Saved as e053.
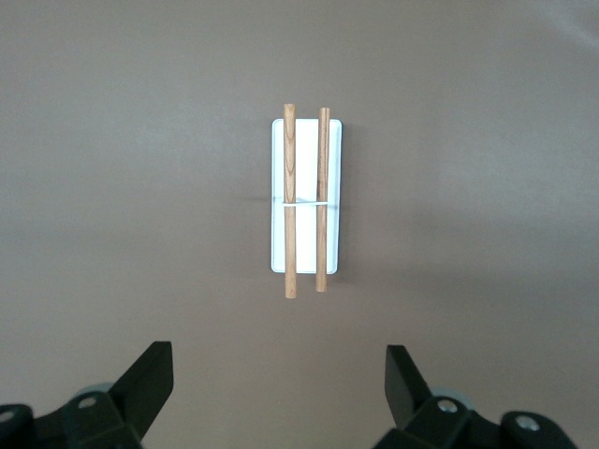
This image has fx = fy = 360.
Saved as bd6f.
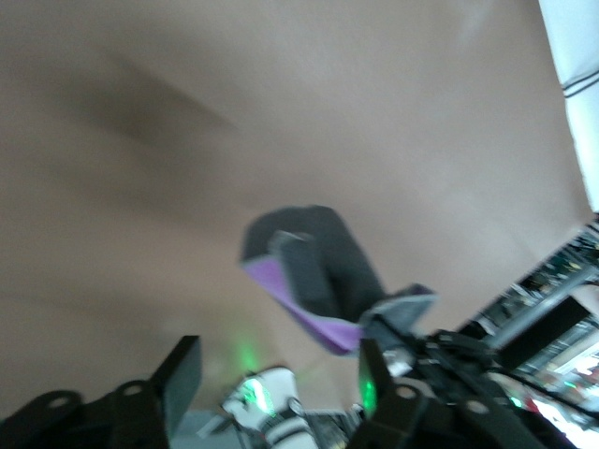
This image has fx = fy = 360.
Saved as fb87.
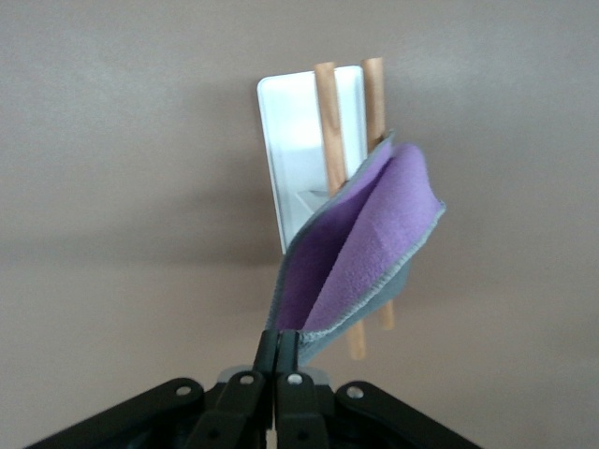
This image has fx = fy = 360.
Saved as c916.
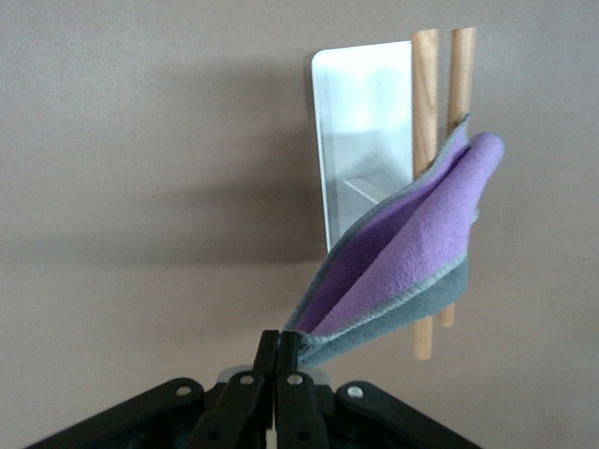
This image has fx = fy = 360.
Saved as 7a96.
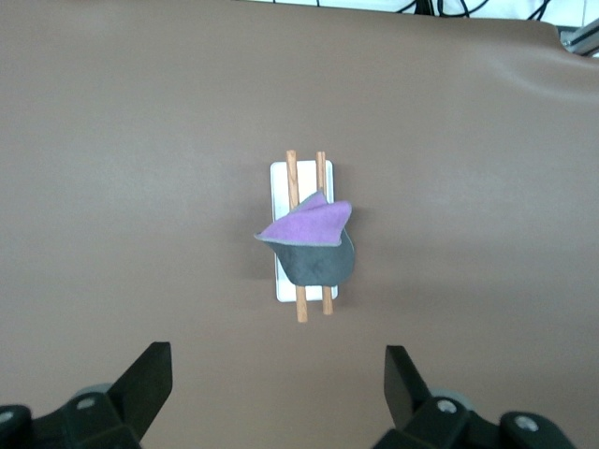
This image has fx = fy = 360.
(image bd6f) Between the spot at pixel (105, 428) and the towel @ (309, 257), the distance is 8.7 in.
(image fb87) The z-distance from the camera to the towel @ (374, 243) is 6.9 in.
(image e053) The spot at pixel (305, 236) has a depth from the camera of 21.6 in.
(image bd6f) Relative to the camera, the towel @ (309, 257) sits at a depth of 12.2 in.
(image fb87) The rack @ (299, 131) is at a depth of 14.5 in.
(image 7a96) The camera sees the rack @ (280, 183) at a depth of 24.7 in.
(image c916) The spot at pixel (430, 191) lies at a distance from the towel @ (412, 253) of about 2.3 in.
